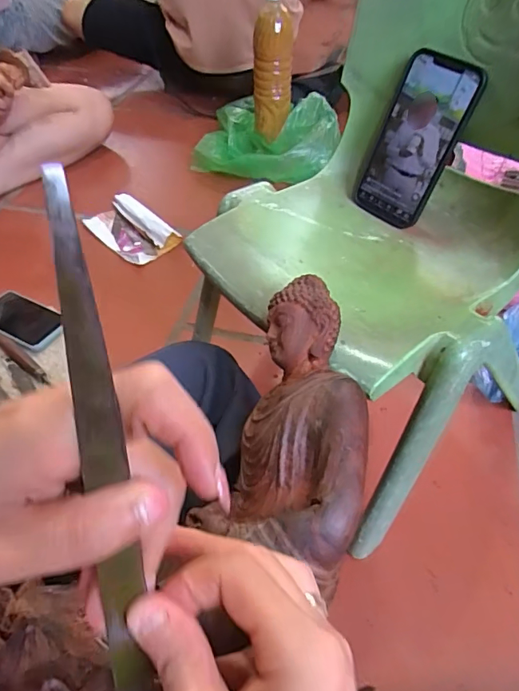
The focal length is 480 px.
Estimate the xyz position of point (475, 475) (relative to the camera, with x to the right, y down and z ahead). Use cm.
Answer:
(26.2, 15.8, 58.0)

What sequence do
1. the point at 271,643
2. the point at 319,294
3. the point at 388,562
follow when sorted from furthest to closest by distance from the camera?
1. the point at 388,562
2. the point at 319,294
3. the point at 271,643

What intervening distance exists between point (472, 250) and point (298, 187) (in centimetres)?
20.7

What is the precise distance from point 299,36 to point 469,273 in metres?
1.425

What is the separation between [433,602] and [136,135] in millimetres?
1203

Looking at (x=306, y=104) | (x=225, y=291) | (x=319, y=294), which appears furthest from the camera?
(x=306, y=104)

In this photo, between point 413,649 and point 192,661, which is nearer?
point 192,661

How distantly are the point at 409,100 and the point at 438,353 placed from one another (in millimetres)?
275

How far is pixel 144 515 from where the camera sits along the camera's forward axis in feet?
0.501

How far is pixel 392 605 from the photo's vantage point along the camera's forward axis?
48.5cm

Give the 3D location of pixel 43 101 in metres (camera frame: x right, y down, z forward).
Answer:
(-0.482, -0.545, 1.067)

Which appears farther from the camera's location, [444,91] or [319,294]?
[444,91]

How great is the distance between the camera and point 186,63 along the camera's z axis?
4.003 ft

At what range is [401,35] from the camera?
1.535 feet

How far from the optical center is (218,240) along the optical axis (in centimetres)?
47.9

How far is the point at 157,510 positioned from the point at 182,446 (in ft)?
0.092

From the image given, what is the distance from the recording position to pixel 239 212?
0.514 m

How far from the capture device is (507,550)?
0.520m

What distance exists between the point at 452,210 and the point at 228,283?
0.268 meters

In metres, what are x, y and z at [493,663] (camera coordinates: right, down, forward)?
(0.219, 0.298, 0.448)

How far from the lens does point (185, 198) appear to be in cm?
108.1

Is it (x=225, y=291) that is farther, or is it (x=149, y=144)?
(x=149, y=144)

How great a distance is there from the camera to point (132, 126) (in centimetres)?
126.1
